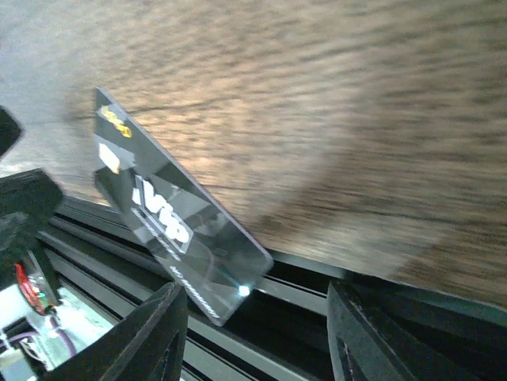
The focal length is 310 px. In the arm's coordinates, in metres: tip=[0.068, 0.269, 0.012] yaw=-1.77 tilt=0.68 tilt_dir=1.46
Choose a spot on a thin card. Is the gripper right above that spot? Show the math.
Thin card: pixel (200, 244)
Spot straight below the gripper: (278, 281)
Offset right in the picture ≈ -0.025 m
Offset up in the picture ≈ 0.009 m
Picture right, in the arm's axes = (cos(yaw), sin(yaw)) = (cos(-1.77), sin(-1.77)) = (-0.198, -0.980)
Picture up, in the arm's axes = (-sin(yaw), cos(yaw)) = (0.980, -0.198)
Move = offset right × picture right + offset up × picture up = -0.025 × (-0.198, -0.980) + 0.009 × (0.980, -0.198) = (0.014, 0.023) m
Target = tip + move = (0.068, 0.269) + (0.014, 0.023) = (0.082, 0.292) m
Length of the move = √(0.014² + 0.023²) = 0.027 m
Lined up (within 0.02 m)? 0.027 ≥ 0.02, so no
